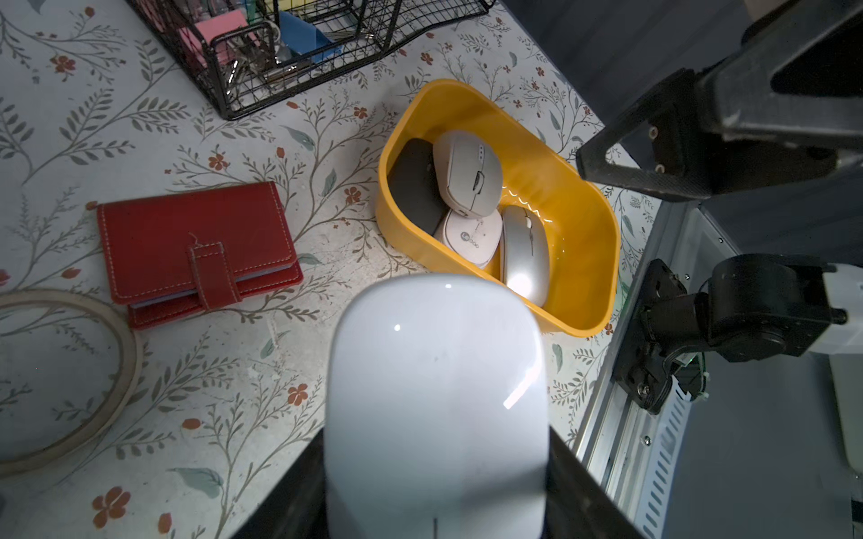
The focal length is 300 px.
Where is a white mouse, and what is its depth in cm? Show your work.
Pixel: (437, 396)
Edge pixels: (326, 406), (547, 406)
Size in the image = 547 - 326 = 221 px
Actual size ≈ 5.1 cm
Distance from the camera = focal length · actual size / size in the image = 300 · 5.1 / 221 = 6.9 cm
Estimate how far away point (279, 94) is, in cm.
27.1
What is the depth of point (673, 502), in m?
0.327
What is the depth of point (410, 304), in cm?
6.9
